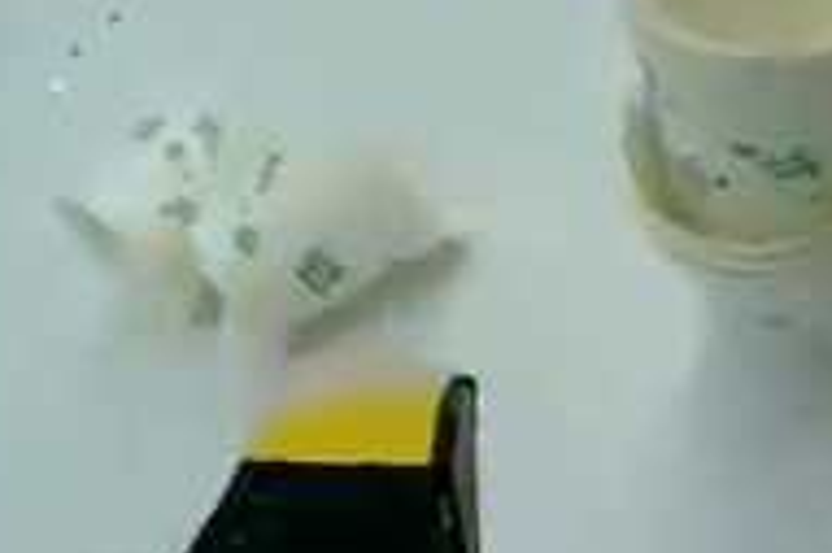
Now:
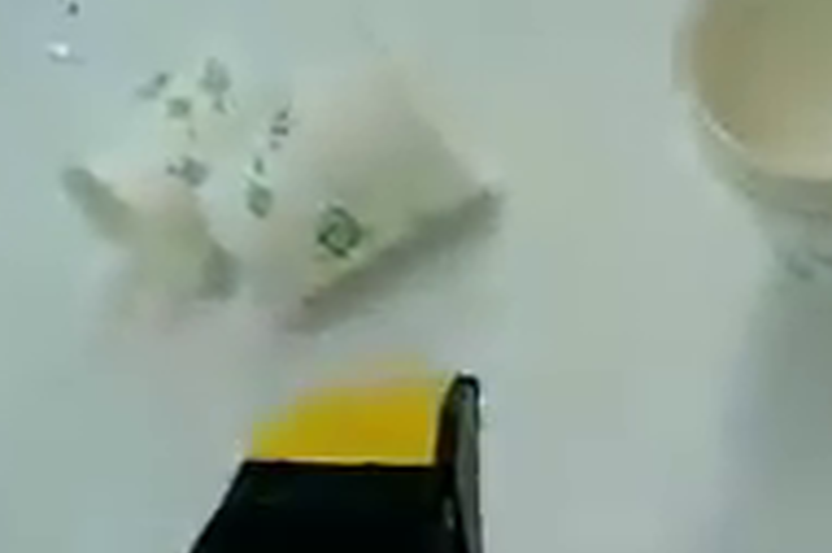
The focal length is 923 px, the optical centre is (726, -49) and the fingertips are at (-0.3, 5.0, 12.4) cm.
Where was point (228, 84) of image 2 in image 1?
[220, 132]
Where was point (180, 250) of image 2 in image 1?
[171, 282]
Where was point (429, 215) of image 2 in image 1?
[405, 258]
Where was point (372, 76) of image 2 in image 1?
[351, 132]
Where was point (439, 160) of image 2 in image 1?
[414, 209]
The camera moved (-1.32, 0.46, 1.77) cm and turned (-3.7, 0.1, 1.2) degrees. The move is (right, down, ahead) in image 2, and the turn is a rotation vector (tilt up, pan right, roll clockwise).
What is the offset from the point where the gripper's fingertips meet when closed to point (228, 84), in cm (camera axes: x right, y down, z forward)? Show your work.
In image 1: (220, 132)
Lens distortion: too large to triangulate
Depth by eye ~ 31.2 cm
Right of the camera ~ -18.9 cm
Down from the camera ~ 5.1 cm
Offset = (right, down, depth) - fingertips = (-18.9, 5.1, 31.2) - (-0.3, 5.0, 12.4) = (-18.6, 0.1, 18.8) cm
Would the fingertips close on that exact spot? no
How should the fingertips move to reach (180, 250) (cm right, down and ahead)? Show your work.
In image 1: (171, 282)
Lens distortion: too large to triangulate
Depth by eye ~ 26.4 cm
Right of the camera ~ -18.7 cm
Down from the camera ~ 10.2 cm
Offset = (right, down, depth) - fingertips = (-18.7, 10.2, 26.4) - (-0.3, 5.0, 12.4) = (-18.4, 5.2, 14.0) cm
Would the fingertips close on that exact spot? no
